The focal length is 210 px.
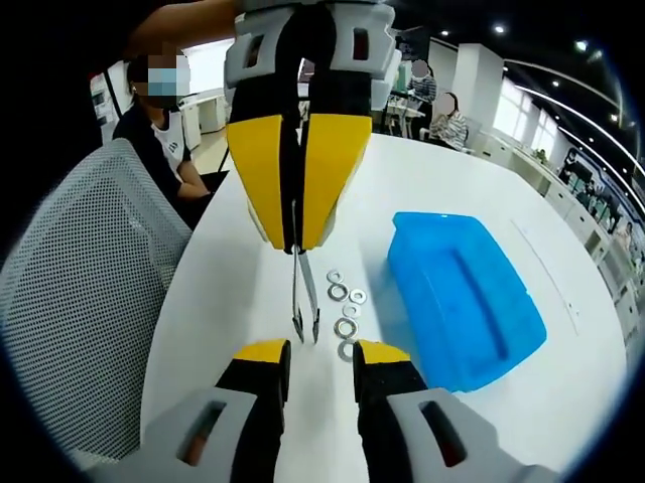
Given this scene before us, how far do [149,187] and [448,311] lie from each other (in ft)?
1.130

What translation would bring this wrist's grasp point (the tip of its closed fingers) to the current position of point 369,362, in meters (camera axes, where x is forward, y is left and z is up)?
(-0.044, -0.015, 0.011)

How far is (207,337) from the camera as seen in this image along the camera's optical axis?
144 mm

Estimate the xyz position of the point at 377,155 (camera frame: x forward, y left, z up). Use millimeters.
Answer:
(464, -125, 215)

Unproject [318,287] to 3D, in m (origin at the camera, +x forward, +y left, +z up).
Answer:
(0.192, 0.005, -0.038)

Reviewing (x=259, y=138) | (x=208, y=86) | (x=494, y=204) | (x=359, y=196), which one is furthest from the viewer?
(x=208, y=86)

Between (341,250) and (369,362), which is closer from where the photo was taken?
(369,362)

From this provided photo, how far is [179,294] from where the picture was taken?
6.59 inches

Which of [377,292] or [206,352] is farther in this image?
[377,292]

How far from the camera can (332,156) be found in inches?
2.48

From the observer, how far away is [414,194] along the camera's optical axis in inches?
13.38

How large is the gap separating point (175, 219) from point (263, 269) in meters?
0.135

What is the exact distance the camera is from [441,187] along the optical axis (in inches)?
14.89

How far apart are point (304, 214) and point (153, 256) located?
22.0 cm

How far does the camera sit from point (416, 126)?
1933 millimetres

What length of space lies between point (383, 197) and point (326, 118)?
27.6cm

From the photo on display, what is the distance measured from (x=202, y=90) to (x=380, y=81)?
495.3 centimetres

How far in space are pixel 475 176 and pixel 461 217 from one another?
426mm

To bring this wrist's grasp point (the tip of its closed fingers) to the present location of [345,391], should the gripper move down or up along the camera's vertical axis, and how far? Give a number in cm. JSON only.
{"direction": "down", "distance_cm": 4.3}

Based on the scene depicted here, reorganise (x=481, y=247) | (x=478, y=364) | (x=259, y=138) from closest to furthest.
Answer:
(x=259, y=138) < (x=478, y=364) < (x=481, y=247)

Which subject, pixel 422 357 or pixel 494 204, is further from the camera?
pixel 494 204

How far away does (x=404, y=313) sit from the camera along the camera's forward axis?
6.95 inches

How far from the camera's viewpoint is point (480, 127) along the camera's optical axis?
1.614 m

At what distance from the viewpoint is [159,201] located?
18.9 cm

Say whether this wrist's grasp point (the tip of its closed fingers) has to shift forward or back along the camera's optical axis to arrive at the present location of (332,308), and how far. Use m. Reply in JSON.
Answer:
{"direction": "forward", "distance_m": 0.052}

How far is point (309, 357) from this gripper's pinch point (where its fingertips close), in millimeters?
33

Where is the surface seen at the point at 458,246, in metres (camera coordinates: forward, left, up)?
(0.229, -0.166, -0.001)
